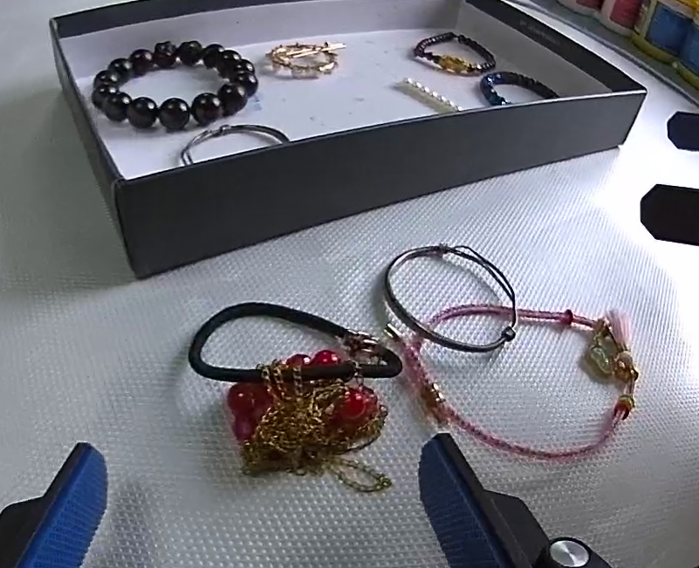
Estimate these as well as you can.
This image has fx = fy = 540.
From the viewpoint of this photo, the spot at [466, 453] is 14.6 cm away.
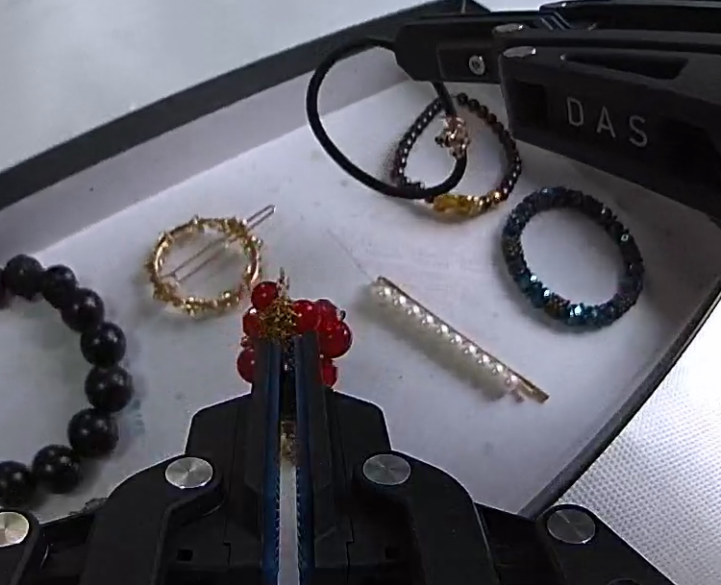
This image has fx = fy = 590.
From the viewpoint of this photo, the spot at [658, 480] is 17.5 cm away.
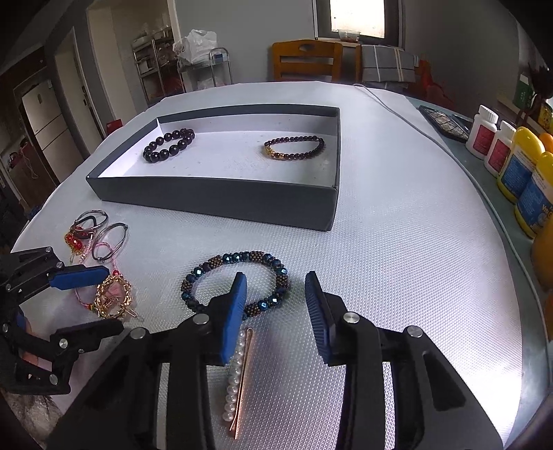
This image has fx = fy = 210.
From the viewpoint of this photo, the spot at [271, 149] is 21.8 cm away.
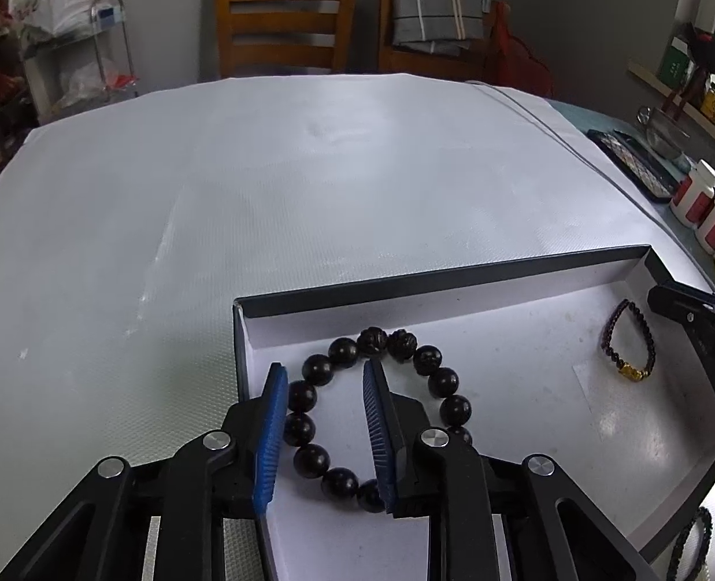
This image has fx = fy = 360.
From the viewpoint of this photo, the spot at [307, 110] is 32.8 cm away.
